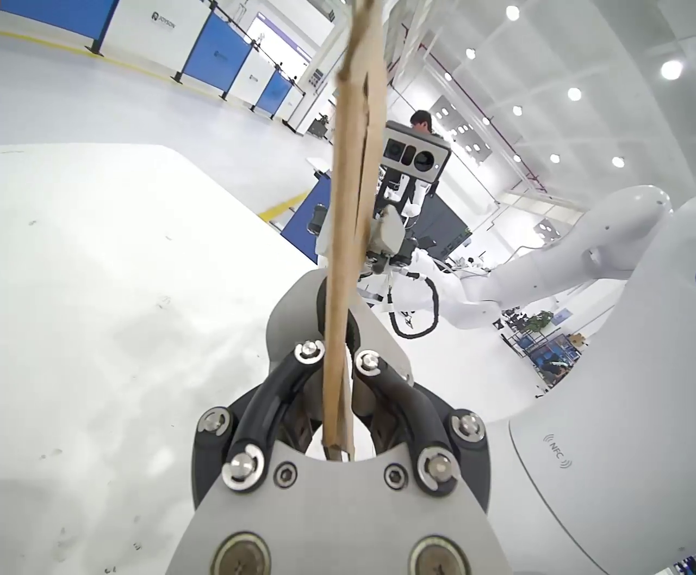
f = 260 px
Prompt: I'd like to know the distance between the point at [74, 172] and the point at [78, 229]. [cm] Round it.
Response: Approximately 13 centimeters.

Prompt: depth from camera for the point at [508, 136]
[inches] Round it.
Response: Approximately 232 inches.

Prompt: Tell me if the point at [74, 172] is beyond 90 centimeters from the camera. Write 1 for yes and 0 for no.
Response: 0

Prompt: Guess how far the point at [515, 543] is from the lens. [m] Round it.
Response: Approximately 0.26 meters.

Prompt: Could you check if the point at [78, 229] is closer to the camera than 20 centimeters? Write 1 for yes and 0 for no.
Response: 0

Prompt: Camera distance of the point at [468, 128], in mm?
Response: Approximately 6112 millimeters.

